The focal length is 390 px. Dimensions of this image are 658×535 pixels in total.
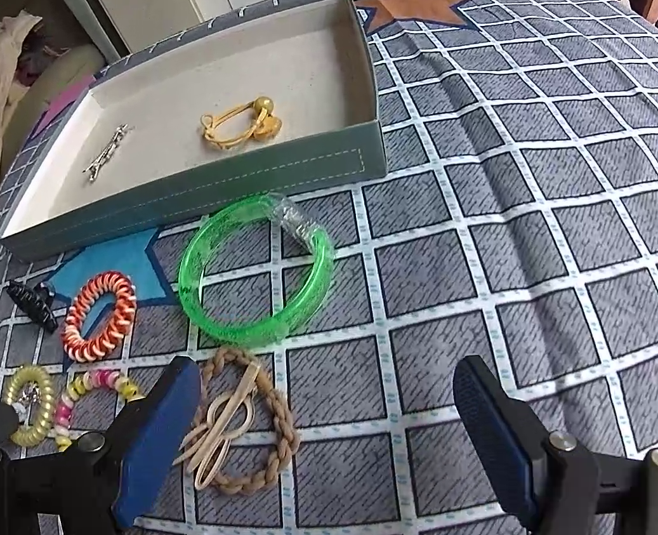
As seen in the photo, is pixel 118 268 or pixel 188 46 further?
pixel 188 46

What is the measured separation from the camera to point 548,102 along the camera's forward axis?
0.19 metres

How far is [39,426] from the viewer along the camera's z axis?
16.1 centimetres

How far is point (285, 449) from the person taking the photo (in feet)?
0.43

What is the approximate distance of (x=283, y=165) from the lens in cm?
18.3

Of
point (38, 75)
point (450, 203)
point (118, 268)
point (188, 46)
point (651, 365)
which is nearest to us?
point (651, 365)

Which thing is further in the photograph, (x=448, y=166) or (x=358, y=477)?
(x=448, y=166)

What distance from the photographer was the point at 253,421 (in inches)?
5.68

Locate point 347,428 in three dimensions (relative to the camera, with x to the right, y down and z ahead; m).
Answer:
(0.007, 0.059, 0.135)

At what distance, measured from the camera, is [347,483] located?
12.4cm

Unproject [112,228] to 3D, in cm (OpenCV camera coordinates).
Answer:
(-13.5, -2.4, 21.7)

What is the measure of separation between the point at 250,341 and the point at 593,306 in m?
0.14

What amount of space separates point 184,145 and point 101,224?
8.3 cm

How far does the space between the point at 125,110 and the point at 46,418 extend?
29.5 cm

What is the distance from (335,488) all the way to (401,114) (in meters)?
0.20

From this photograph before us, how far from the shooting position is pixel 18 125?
0.76 meters

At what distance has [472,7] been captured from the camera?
0.923 feet

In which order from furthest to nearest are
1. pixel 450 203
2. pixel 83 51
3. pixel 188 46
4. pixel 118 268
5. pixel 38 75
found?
1. pixel 83 51
2. pixel 38 75
3. pixel 188 46
4. pixel 118 268
5. pixel 450 203

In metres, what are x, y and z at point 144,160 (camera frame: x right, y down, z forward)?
(-0.137, -0.079, 0.260)

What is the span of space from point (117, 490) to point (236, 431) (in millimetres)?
82

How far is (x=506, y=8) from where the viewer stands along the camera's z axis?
26.8cm

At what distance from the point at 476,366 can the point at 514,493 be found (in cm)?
4.1

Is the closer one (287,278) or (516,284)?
(516,284)
